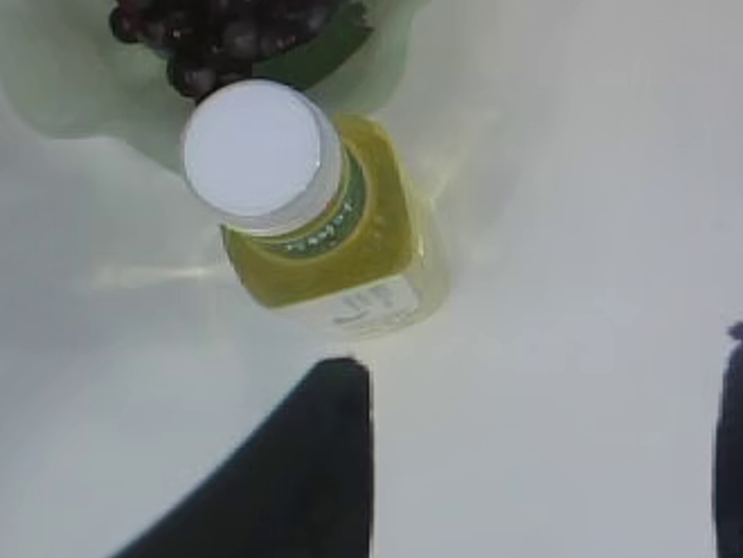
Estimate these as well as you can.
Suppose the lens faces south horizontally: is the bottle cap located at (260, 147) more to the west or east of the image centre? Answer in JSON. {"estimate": "east"}
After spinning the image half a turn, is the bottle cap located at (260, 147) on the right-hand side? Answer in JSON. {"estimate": "yes"}
